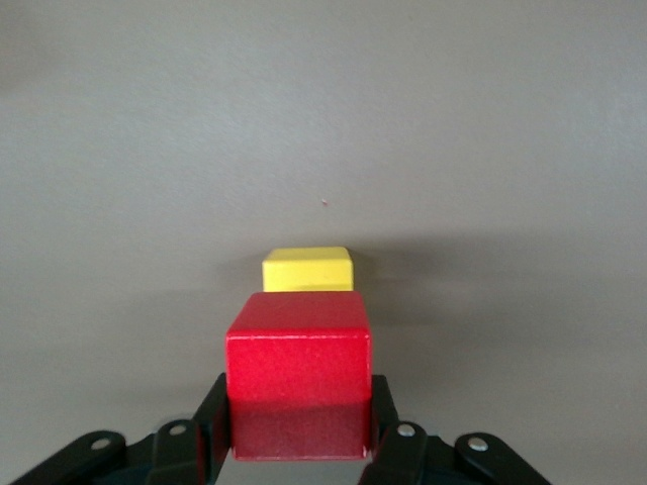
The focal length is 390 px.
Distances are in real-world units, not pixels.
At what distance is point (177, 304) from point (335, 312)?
15.9 cm

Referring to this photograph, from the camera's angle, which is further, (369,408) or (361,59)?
(361,59)

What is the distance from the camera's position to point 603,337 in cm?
28.0

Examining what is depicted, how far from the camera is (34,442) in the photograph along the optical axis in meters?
0.283

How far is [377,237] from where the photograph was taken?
267mm

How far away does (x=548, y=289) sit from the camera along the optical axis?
274mm

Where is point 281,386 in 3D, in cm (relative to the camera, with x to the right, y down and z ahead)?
(-1.5, 4.8, 13.4)

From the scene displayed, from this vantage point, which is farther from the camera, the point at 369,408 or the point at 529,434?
the point at 529,434

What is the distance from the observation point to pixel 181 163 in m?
0.258

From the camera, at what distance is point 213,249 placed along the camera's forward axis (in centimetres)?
26.6

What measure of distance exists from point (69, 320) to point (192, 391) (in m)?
0.099

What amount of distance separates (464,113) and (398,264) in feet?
0.356

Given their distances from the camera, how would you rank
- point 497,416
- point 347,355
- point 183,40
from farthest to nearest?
1. point 497,416
2. point 183,40
3. point 347,355

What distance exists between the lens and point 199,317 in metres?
0.273

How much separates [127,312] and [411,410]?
0.703 ft

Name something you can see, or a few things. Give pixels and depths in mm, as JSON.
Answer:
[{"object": "yellow cube", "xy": [308, 270], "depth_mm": 223}, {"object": "red block", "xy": [298, 369], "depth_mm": 134}]

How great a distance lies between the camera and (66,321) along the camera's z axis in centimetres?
27.2

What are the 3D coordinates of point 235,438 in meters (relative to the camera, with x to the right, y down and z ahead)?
(-0.032, 0.067, 0.136)
